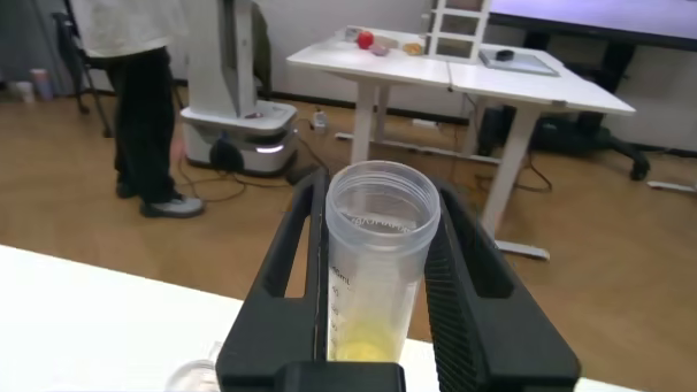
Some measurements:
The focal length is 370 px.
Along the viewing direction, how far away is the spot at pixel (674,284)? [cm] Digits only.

158.9

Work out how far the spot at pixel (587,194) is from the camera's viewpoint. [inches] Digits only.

87.3

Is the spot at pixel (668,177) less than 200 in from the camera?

Yes

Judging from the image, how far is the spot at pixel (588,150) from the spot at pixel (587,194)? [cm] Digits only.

60.6

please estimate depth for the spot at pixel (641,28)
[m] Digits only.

2.226

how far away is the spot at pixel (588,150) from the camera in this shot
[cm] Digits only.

264.9

